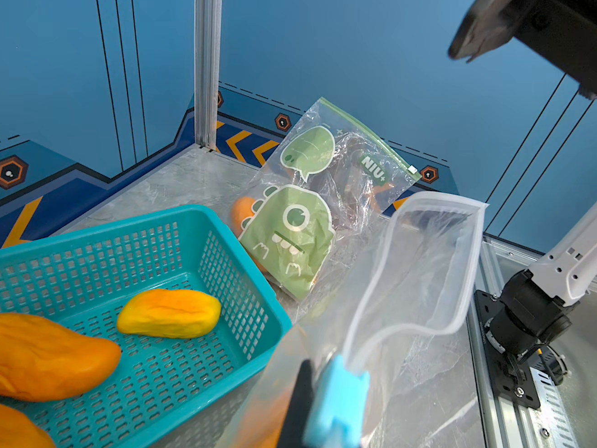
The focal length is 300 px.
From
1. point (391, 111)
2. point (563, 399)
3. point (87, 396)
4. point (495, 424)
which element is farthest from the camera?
point (391, 111)

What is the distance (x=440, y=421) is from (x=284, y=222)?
13.51 inches

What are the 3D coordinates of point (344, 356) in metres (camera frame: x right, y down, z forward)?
(0.014, 0.036, 0.092)

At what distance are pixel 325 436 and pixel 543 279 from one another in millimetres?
506

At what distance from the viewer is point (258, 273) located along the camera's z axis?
1.348 ft

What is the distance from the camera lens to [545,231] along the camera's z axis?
71.8 cm

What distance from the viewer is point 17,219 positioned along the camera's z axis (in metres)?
0.492

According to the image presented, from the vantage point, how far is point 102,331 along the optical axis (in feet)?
1.399

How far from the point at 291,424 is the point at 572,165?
0.831 m

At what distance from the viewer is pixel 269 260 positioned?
49.1 centimetres

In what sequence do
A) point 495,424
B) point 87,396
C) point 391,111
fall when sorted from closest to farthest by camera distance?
point 87,396
point 495,424
point 391,111

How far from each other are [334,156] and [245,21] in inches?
15.78

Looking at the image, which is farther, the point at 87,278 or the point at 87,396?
the point at 87,278

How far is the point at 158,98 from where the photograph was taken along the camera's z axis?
0.678 m

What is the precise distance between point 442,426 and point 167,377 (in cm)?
36.4

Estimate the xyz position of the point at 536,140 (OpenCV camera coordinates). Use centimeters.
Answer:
(51.9, -17.0, 61.8)

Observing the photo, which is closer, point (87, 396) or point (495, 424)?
point (87, 396)

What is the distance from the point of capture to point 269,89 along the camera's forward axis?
0.758 m

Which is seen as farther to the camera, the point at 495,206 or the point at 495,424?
the point at 495,206

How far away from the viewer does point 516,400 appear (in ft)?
1.489

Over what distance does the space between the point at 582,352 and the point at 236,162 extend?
83.2cm

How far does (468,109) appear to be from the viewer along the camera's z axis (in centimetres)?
63.1

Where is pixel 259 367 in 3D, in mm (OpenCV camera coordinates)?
(-38, 134, 323)
